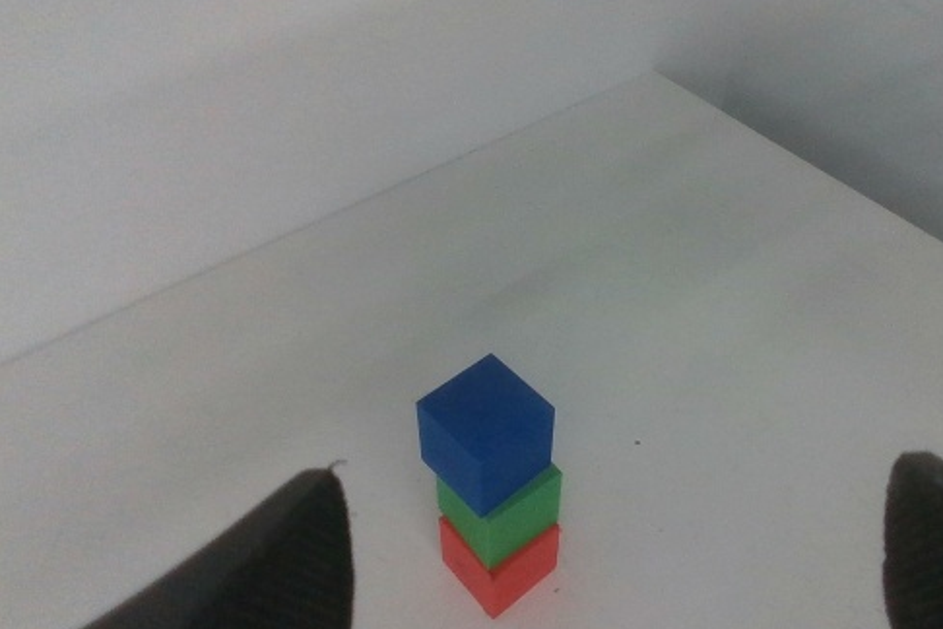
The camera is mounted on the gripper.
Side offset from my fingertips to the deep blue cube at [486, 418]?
Left by 0.053 meters.
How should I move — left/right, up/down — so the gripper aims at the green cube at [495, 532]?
Left by 0.051 meters, down by 0.204 meters.
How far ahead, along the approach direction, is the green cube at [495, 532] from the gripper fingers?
Around 0.284 meters.
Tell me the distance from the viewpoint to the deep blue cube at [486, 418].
Around 0.430 meters.
